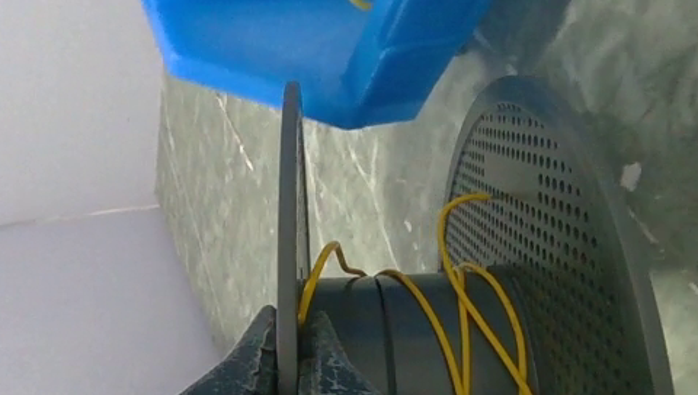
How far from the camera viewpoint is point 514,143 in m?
0.179

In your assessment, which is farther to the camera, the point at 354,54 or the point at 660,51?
the point at 354,54

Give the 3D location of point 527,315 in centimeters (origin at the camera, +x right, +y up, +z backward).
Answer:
(4.7, -3.1, -16.5)

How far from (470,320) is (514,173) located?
0.142 feet

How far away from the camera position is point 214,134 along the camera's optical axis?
0.547m

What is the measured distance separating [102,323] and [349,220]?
1.472 ft

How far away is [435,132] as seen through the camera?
0.283m

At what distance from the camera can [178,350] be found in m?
0.696

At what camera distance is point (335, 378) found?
9.4cm

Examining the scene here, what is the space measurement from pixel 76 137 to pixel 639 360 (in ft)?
2.207

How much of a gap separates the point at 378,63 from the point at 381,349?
0.100 m

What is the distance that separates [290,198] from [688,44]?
0.128 m

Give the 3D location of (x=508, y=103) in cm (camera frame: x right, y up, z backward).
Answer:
(4.5, 2.6, -18.3)

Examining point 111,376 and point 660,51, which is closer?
point 660,51

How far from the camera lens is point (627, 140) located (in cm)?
20.0

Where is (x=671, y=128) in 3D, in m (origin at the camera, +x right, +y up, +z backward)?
(0.094, 0.020, -0.187)

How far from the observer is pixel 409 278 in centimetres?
18.2

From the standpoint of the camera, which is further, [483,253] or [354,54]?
[354,54]

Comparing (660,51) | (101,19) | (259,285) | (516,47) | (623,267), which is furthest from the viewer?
(101,19)

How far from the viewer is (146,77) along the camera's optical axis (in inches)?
26.05

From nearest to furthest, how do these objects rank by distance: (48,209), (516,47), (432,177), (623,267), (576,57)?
(623,267), (576,57), (516,47), (432,177), (48,209)

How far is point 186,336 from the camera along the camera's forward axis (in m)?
0.710

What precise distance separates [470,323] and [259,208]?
33.6 cm
